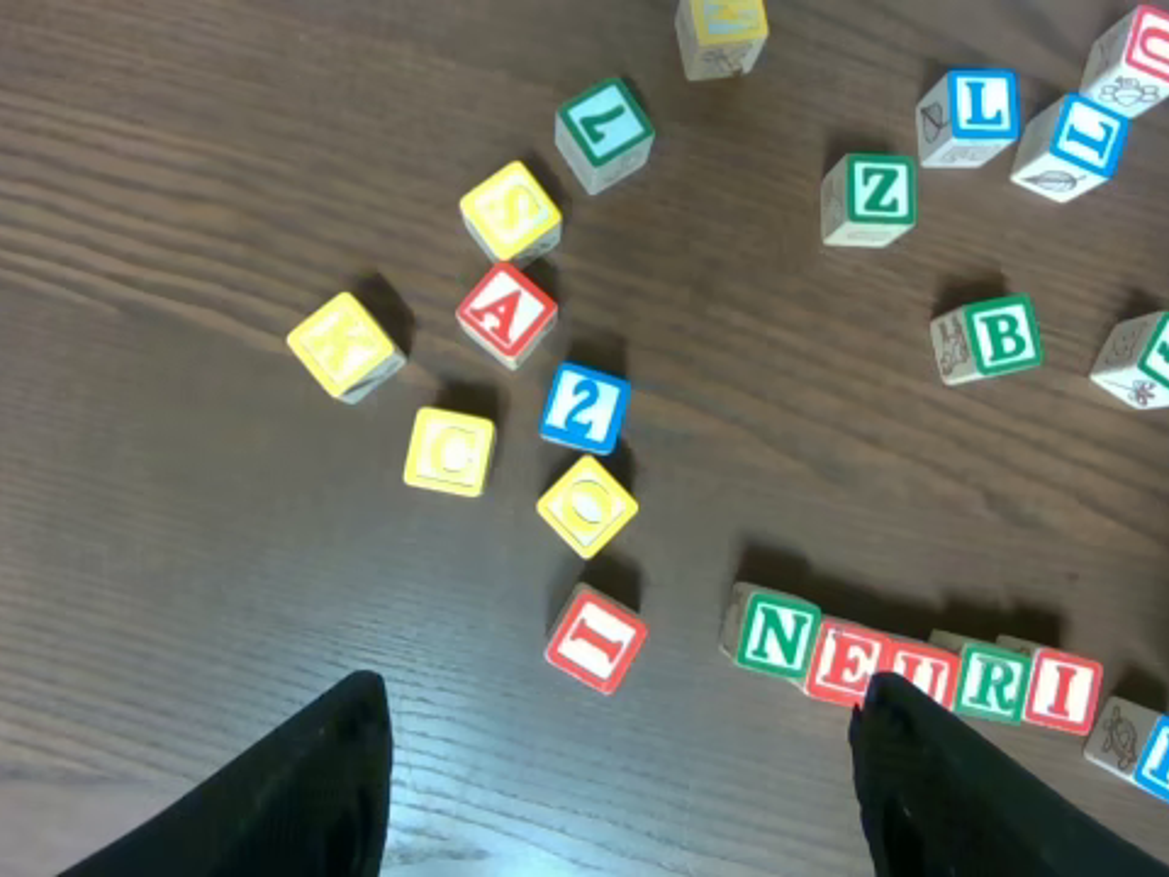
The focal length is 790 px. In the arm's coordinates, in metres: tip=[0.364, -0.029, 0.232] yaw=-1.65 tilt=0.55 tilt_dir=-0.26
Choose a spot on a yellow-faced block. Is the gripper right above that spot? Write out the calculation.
Yellow-faced block: pixel (588, 507)
Spot straight below the gripper: (550, 568)
Error right in the picture ~ 0.013 m
Error up in the picture ~ 0.025 m
Picture right, in the arm's axes = (cos(yaw), sin(yaw)) = (cos(-1.65), sin(-1.65)) = (-0.079, -0.997)
Picture up, in the arm's axes = (-sin(yaw), cos(yaw)) = (0.997, -0.079)
Move = error right * picture right + error up * picture up = 0.013 * (-0.079, -0.997) + 0.025 * (0.997, -0.079) = (0.024, -0.015) m
Target = tip + move = (0.364, -0.029) + (0.024, -0.015) = (0.388, -0.044) m
Length of the move = sqrt(0.024**2 + (-0.015)**2) = 0.028 m
Lined up (within 0.02 m)? 0.028 >= 0.02, so no
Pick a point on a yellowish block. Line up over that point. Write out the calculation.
Yellowish block: pixel (510, 215)
Spot straight below the gripper: (550, 568)
Error right in the picture ~ -0.019 m
Error up in the picture ~ 0.139 m
Picture right, in the arm's axes = (cos(yaw), sin(yaw)) = (cos(-1.65), sin(-1.65)) = (-0.079, -0.997)
Picture up, in the arm's axes = (-sin(yaw), cos(yaw)) = (0.997, -0.079)
Move = error right * picture right + error up * picture up = -0.019 * (-0.079, -0.997) + 0.139 * (0.997, -0.079) = (0.140, 0.008) m
Target = tip + move = (0.364, -0.029) + (0.140, 0.008) = (0.504, -0.021) m
Length of the move = sqrt(0.140**2 + 0.008**2) = 0.140 m
Already lined up (within 0.02 m)? 0.140 >= 0.02, so no
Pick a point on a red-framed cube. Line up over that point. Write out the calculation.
Red-framed cube: pixel (597, 637)
Spot straight below the gripper: (550, 568)
Error right in the picture ~ 0.018 m
Error up in the picture ~ -0.025 m
Picture right, in the arm's axes = (cos(yaw), sin(yaw)) = (cos(-1.65), sin(-1.65)) = (-0.079, -0.997)
Picture up, in the arm's axes = (-sin(yaw), cos(yaw)) = (0.997, -0.079)
Move = error right * picture right + error up * picture up = 0.018 * (-0.079, -0.997) + (-0.025) * (0.997, -0.079) = (-0.026, -0.016) m
Target = tip + move = (0.364, -0.029) + (-0.026, -0.016) = (0.338, -0.045) m
Length of the move = sqrt((-0.026)**2 + (-0.016)**2) = 0.031 m
Already lined up (within 0.02 m)? 0.031 >= 0.02, so no
